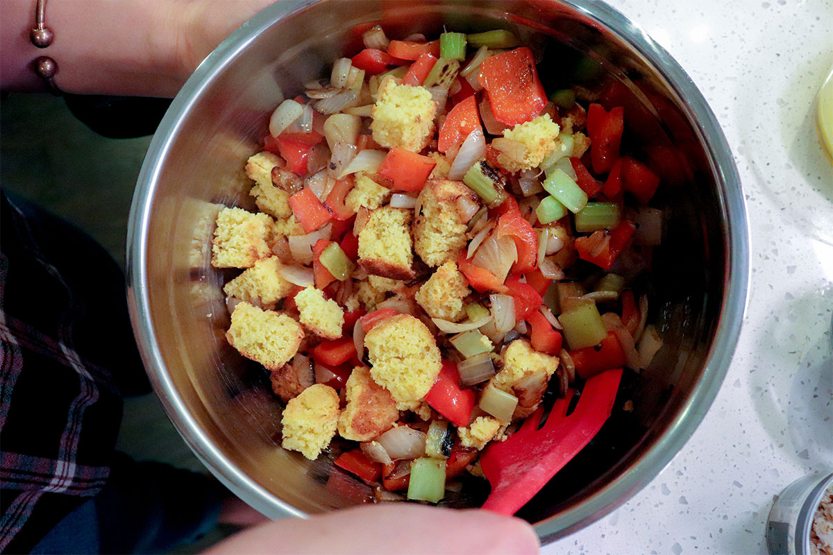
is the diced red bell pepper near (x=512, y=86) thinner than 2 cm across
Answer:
Nope.
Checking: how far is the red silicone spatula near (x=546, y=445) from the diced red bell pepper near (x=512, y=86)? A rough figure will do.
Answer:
About 17 cm.
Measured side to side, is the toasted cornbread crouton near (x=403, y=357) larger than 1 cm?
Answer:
Yep.
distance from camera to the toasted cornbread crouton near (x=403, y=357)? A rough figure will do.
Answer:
About 31 cm.
